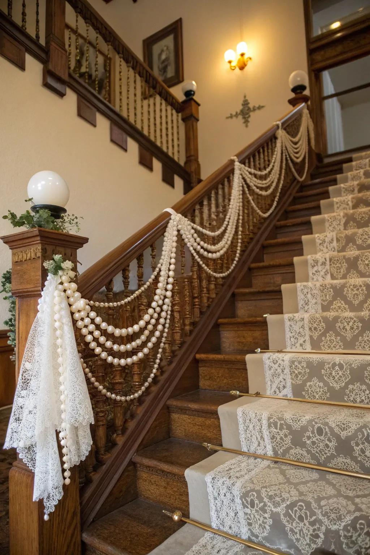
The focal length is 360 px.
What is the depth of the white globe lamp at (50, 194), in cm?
124.4
